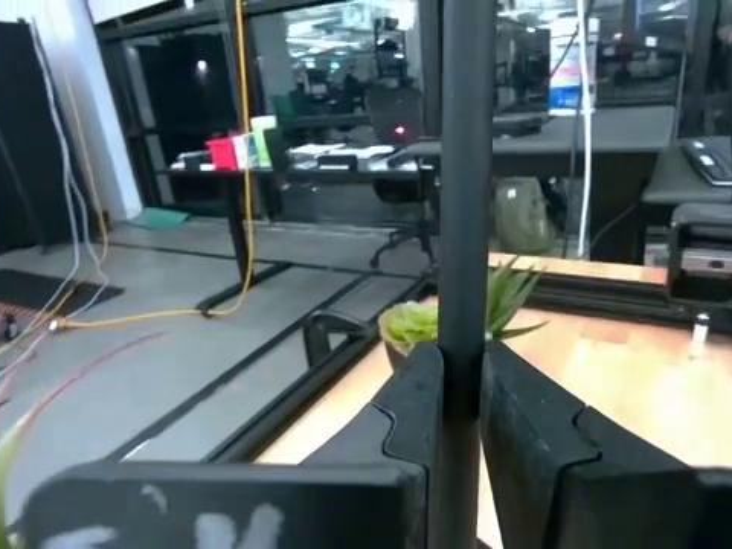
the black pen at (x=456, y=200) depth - 0.09 m
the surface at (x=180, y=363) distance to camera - 2.27 m
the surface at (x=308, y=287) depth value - 2.94 m
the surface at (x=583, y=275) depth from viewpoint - 0.61 m
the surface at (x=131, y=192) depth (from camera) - 4.69 m
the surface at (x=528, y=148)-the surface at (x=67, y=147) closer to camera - the surface at (x=528, y=148)
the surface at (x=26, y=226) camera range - 3.89 m
